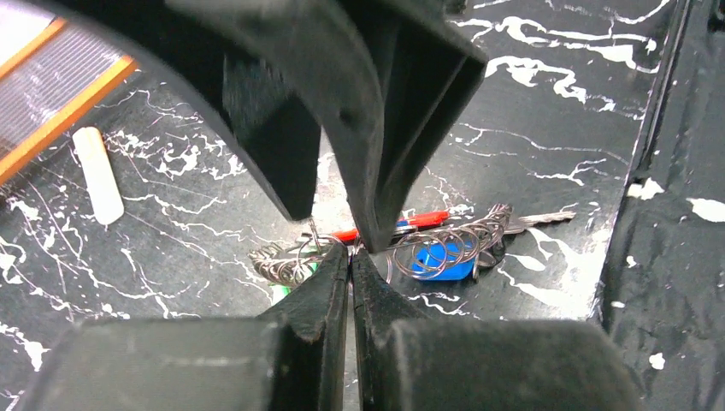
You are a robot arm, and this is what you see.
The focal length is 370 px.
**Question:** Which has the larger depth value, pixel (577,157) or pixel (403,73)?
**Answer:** Pixel (577,157)

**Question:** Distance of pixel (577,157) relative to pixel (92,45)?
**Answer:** 512 mm

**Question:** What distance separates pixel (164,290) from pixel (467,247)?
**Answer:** 221 mm

